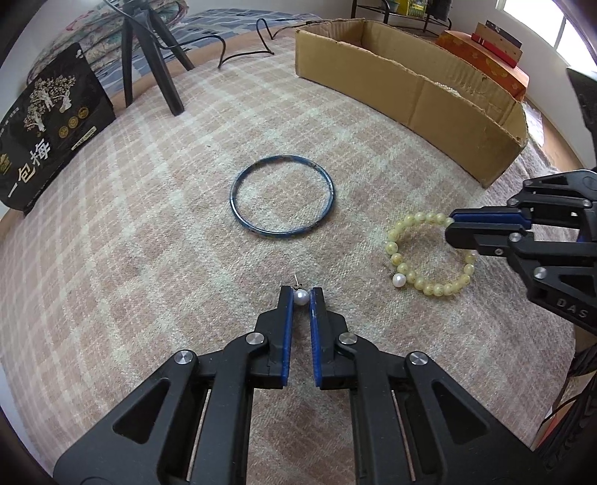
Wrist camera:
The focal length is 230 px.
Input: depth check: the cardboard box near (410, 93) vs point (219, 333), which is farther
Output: The cardboard box near (410, 93)
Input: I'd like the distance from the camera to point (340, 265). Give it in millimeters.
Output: 133 mm
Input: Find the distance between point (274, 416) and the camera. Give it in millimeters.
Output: 96 mm
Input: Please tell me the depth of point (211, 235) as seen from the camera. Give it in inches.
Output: 5.5 in
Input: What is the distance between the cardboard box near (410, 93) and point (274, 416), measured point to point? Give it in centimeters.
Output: 25.2 cm
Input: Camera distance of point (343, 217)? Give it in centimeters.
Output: 14.6 cm
